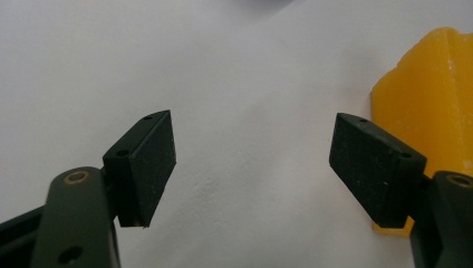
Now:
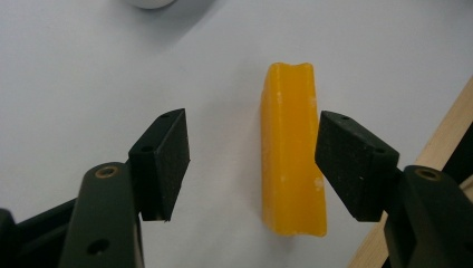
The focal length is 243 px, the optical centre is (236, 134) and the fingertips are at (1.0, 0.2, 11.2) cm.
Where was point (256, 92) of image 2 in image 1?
[366, 78]
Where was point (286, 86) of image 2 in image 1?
[457, 54]
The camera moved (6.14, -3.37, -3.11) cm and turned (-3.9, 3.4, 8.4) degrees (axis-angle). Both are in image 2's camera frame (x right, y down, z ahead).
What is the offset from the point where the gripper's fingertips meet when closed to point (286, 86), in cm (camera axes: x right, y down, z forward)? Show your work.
In image 1: (457, 54)
Lens distortion: small
Corrected for the turn = (457, 54) rotated by (3.9, -3.4, -8.4) degrees = (423, 10)
Shift in x = 423 − 286 = 137 px
Pixels from centre = 423 − 236 = 187 px
Depth = (focal length × move right − pixels from centre × move ahead) / shift = (243 × 6.14 − 187 × (-3.11)) / 137 = (1492.02 − (-581.57)) / 137 = 2073.59 / 137 = 15.1 cm
Right of the camera = (x − centre x) × depth / focal length = (286 − 236) × 15.1 / 243 = 3.1 cm
Down from the camera = (y − centre y) × depth / focal length = (86 − 134) × 15.1 / 243 = -3.0 cm
From the fingertips = (right, down, depth) − fingertips = (3.1, -3.0, 15.1) − (1.0, 0.2, 11.2) = (2.1, -3.2, 3.9) cm
Between the fingers? no
